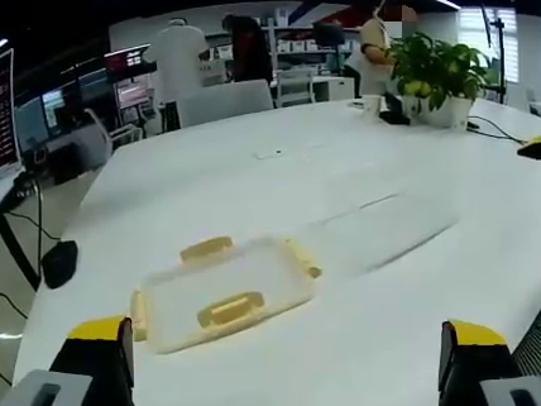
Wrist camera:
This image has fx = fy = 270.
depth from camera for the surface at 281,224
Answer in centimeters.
Estimated at 36.2 cm.

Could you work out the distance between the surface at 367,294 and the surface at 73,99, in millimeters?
~5242 mm

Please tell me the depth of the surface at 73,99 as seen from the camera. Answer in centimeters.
It's about 353.3 cm away.

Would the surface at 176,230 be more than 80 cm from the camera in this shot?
Nope.

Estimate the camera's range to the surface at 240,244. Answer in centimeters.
32.4 cm or so.

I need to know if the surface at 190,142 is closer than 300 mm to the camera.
Nope.

